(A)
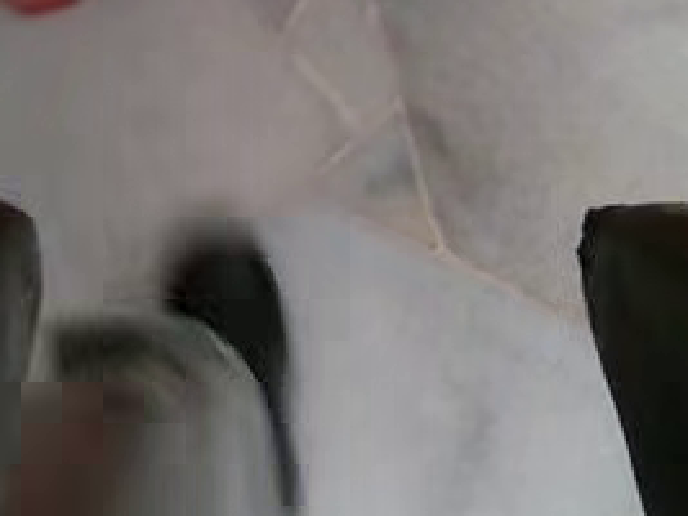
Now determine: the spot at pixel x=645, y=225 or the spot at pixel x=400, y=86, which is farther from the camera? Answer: The spot at pixel x=400, y=86
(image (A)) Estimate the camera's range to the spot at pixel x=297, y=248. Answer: Approx. 0.615m
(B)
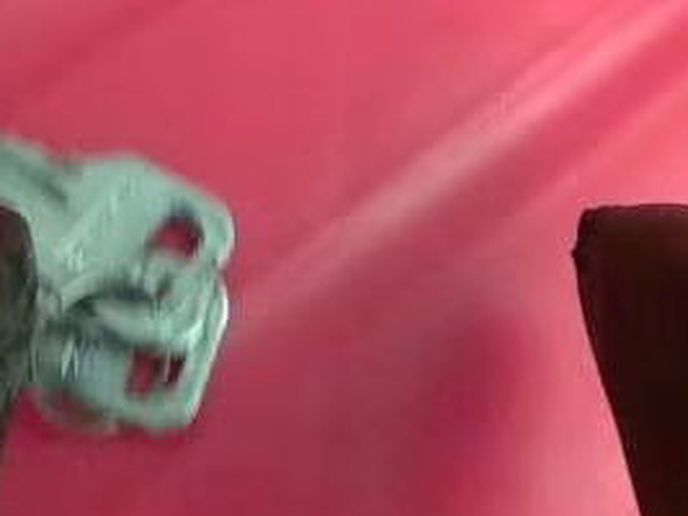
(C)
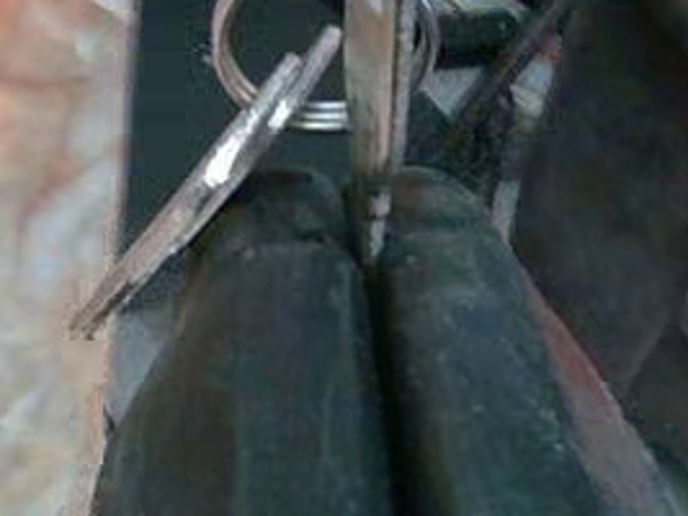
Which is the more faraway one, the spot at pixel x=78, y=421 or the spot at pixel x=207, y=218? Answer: The spot at pixel x=78, y=421
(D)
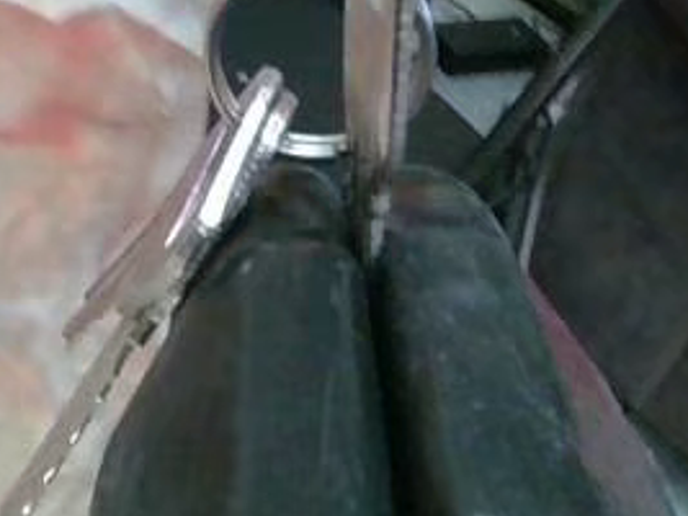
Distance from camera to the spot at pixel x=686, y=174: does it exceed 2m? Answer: No
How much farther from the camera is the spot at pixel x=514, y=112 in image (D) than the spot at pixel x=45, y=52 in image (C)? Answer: 0.396m
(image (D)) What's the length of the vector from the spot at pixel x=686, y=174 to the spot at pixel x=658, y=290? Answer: Approx. 0.113m
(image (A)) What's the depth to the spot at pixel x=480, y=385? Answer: Approx. 0.624m
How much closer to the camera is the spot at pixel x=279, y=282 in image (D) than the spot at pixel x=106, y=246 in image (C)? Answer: 0.332m
